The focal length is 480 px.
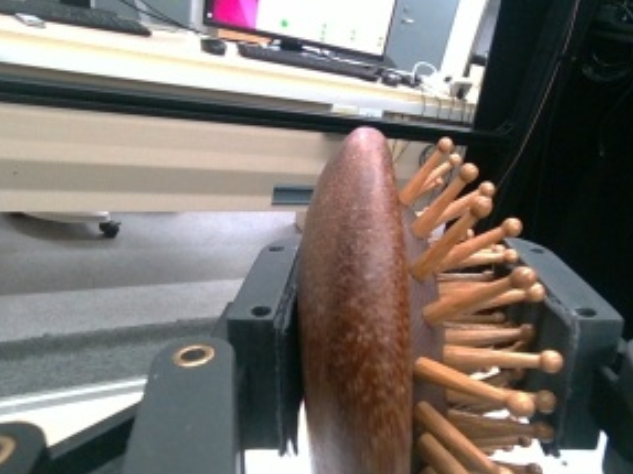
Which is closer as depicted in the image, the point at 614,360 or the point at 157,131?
the point at 614,360

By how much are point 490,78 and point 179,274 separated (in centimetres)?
114.1

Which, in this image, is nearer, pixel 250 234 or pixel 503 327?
pixel 503 327

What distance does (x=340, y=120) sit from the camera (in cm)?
106.4

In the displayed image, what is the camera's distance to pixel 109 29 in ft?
4.198

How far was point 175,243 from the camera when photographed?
1.830 metres

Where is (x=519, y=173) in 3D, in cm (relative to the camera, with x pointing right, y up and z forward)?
(56.0, 17.6, 128.1)

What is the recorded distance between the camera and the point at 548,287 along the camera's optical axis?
0.088 metres

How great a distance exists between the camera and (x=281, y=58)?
1.400 metres

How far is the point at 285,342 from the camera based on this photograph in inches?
3.22

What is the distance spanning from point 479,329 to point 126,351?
4.393 feet

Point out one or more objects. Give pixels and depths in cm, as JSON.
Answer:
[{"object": "brush", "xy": [353, 322], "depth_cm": 7.1}]

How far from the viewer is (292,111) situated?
1.021 metres

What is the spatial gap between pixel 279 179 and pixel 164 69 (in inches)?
17.70

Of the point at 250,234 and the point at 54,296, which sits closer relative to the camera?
the point at 54,296

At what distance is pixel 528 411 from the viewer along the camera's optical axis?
0.249 feet

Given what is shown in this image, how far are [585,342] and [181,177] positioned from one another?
1332 millimetres

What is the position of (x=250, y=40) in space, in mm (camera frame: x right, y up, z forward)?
(-204, 614, 1528)
